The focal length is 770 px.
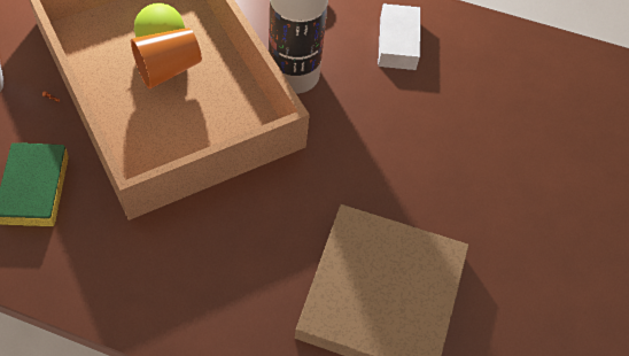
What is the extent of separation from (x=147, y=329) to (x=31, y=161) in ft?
0.905

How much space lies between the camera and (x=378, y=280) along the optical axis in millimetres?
931

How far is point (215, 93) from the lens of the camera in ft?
3.603

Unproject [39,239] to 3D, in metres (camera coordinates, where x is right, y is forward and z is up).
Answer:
(-0.348, 0.961, -0.078)

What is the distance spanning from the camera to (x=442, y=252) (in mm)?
958

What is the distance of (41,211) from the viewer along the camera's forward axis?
37.45 inches

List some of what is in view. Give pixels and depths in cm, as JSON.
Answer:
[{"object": "box", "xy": [383, 294], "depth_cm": 92.2}, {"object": "cup", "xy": [165, 55], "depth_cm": 102.0}, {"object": "sponge", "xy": [31, 185], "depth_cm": 97.0}, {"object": "block", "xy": [400, 37], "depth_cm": 114.2}]

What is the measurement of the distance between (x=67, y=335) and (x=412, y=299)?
0.416m

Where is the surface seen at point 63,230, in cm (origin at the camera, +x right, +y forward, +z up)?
(-32.0, 97.0, -6.7)

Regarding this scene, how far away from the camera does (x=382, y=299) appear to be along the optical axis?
919 mm

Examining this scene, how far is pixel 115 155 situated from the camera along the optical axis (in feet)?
3.384

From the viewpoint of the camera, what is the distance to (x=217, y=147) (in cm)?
96.3

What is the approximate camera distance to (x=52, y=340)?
1507mm
